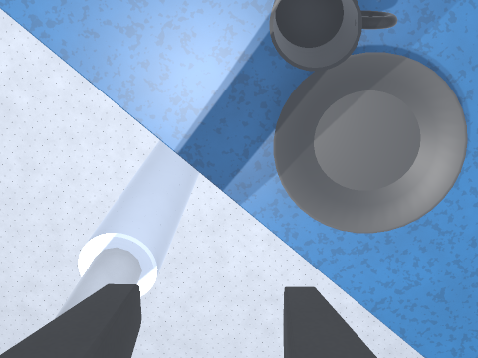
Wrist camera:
### How far are the gripper fingertips from the mug seen at 320,23? A rough figure will do.
402mm

### so is the plate seen at 370,142 left of the tool tip or what
(yes/no)
No

### Quick one: fingertip distance to pixel 195,118? A rough figure will do.
419mm

### To center the gripper on pixel 197,102, go left or right?
Left

### if the hand moves 200mm straight ahead, does it still fall short of the plate seen at 370,142
(yes/no)
Yes

